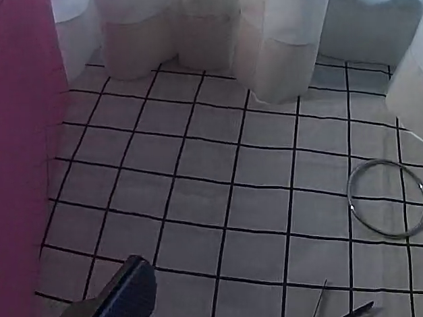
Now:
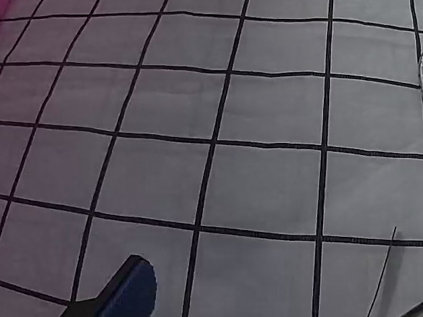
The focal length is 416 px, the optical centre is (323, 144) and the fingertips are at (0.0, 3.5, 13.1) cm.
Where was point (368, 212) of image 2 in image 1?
[312, 270]
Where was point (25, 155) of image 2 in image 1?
[102, 229]
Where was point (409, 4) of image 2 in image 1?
[347, 135]
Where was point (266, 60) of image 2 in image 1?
[253, 176]
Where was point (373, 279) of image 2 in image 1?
[313, 306]
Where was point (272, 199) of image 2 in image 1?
[258, 262]
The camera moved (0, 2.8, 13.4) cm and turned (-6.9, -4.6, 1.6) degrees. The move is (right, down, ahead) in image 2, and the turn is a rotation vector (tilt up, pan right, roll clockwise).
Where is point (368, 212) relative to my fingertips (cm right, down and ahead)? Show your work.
In image 1: (312, 270)
Lens distortion: small
Without the rotation = (312, 270) rotated by (6.9, 4.6, -1.6) degrees = (348, 217)
Shift in x = 348 - 368 = -20 px
Pixels from centre = 348 - 323 = 25 px
Depth = (focal length · move right - pixels from centre · move ahead) / shift = (416 · 0 - 25 · 13.4) / (-20) = (0 - 335) / (-20) = -335 / (-20) = 16.8 cm
Right of the camera = (x - centre x) · depth / focal length = (368 - 323) · 16.8 / 416 = 1.8 cm
Down from the camera = (y - centre y) · depth / focal length = (212 - 144) · 16.8 / 416 = 2.7 cm
From the fingertips = (right, down, depth) - fingertips = (1.8, 2.7, 16.8) - (0.0, 3.5, 13.1) = (1.8, -0.8, 3.7) cm
Between the fingers? no
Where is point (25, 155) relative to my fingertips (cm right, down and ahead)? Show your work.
In image 1: (102, 229)
Lens distortion: too large to triangulate
Depth ≈ 16.1 cm
Right of the camera ≈ -14.2 cm
Down from the camera ≈ 0.5 cm
From the fingertips = (right, down, depth) - fingertips = (-14.2, 0.5, 16.1) - (0.0, 3.5, 13.1) = (-14.2, -3.0, 3.0) cm
Between the fingers? no
